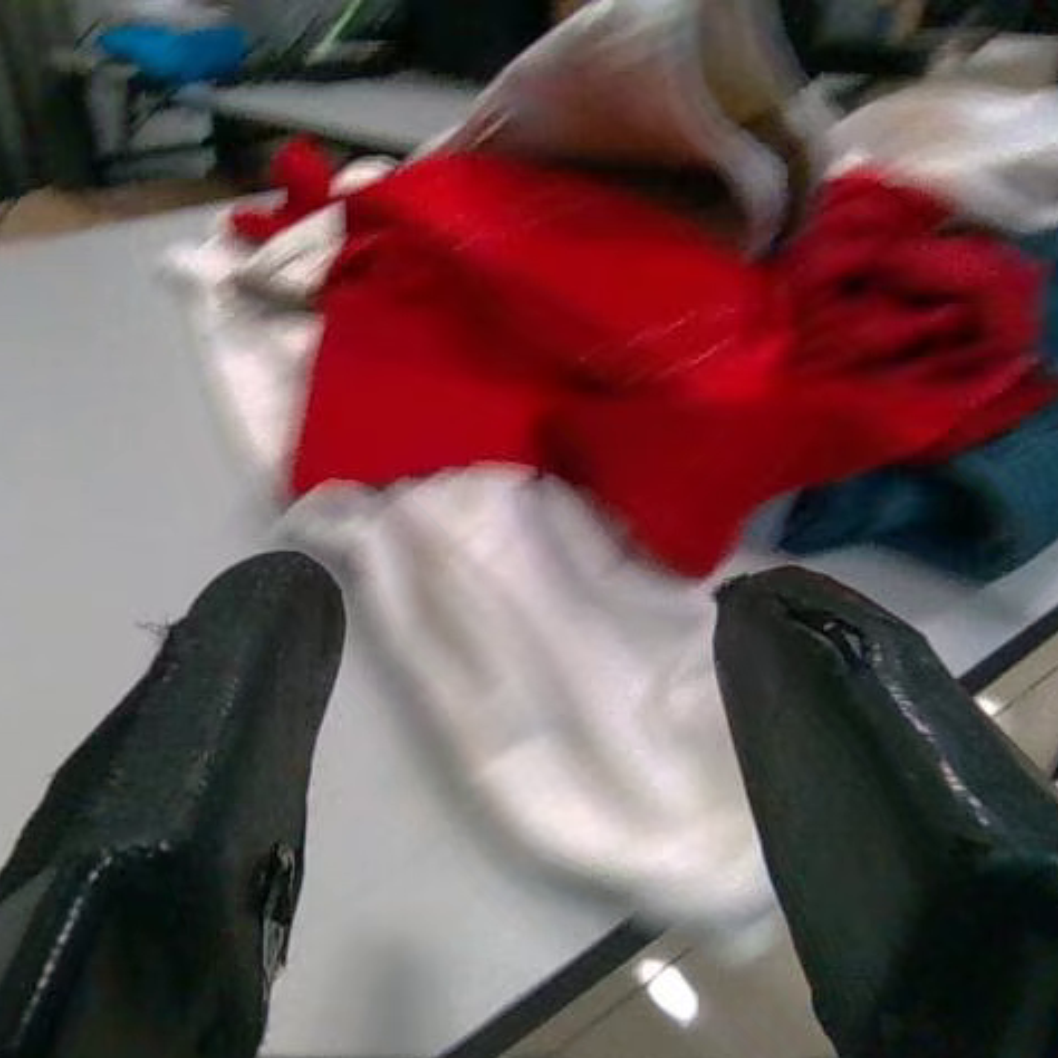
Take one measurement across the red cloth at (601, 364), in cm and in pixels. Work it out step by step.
Real size ≈ 25.0 cm
Endpoints: (321, 347), (1045, 392)
Size in pixels = √((1045 − 321)² + (392 − 347)²) = 725 px
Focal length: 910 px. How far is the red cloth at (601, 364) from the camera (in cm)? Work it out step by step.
Depth = focal length × real size ÷ size in pixels = 910 × 25.0 ÷ 725 = 31.4 cm
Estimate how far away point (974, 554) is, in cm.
29.2
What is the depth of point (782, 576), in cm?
9.3
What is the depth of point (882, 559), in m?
0.307
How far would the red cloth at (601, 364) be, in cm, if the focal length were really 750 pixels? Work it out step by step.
Depth = focal length × real size ÷ size in pixels = 750 × 25.0 ÷ 725 = 25.9 cm
